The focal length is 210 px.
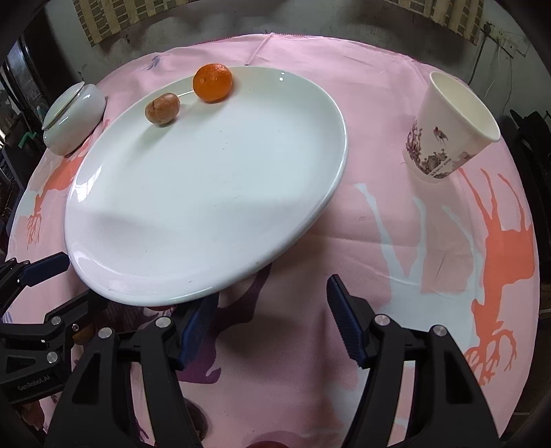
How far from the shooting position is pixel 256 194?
0.494 feet

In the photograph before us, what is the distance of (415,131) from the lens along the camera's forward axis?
0.134 metres

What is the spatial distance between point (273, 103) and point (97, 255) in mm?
204

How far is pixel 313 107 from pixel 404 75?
20.6 centimetres

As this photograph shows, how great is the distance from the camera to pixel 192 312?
8.3cm

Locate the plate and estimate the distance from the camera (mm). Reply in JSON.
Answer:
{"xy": [206, 206], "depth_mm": 153}

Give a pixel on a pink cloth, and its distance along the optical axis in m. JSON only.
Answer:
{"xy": [413, 241], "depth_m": 0.134}

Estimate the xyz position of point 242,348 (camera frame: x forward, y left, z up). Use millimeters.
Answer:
(121, 20, -80)

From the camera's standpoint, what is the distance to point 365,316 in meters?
0.078

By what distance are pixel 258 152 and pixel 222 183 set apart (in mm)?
38

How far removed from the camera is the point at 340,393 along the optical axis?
0.340 feet

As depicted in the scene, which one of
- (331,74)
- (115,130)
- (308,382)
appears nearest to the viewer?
(308,382)

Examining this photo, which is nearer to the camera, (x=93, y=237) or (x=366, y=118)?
(x=93, y=237)

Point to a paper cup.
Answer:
[447,137]

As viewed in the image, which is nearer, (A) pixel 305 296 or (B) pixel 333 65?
(A) pixel 305 296

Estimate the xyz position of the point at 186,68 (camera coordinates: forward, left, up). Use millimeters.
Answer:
(243, 134, 244)

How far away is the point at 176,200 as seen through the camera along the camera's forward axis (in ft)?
0.520

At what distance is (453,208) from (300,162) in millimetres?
145

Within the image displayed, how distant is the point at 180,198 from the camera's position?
15.8 cm

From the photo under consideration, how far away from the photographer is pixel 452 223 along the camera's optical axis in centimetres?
13.3
